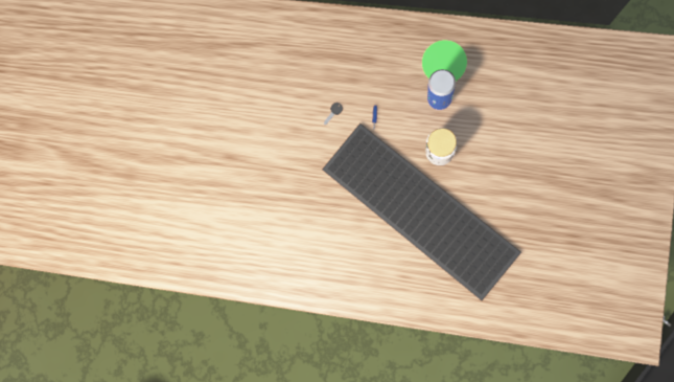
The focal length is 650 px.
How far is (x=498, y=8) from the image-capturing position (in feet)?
6.744

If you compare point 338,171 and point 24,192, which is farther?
point 24,192

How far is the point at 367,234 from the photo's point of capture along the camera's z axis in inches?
54.27

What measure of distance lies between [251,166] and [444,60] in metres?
0.480

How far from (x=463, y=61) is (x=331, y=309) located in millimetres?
600

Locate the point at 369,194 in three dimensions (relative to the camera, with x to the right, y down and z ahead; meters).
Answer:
(0.069, 0.007, 1.369)

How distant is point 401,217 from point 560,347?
41.6 cm

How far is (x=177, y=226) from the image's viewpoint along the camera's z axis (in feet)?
4.699

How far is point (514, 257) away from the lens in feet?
4.339

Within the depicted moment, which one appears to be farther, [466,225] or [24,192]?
[24,192]

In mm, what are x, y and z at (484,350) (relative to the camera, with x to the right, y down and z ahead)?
(460, 495, 2010)

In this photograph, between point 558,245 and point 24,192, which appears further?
point 24,192

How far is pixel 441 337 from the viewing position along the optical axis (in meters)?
2.030

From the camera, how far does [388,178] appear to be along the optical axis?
136.8 cm

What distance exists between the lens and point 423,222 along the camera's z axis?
134.9 centimetres

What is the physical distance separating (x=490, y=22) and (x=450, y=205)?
0.407 meters

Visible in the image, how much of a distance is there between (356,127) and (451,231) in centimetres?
30.1

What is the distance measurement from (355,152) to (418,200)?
0.168 metres

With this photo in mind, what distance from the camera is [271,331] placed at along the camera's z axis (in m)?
2.098

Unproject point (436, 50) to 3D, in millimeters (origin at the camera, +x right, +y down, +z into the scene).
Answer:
(215, -303, 1395)

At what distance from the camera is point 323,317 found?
2.082 metres
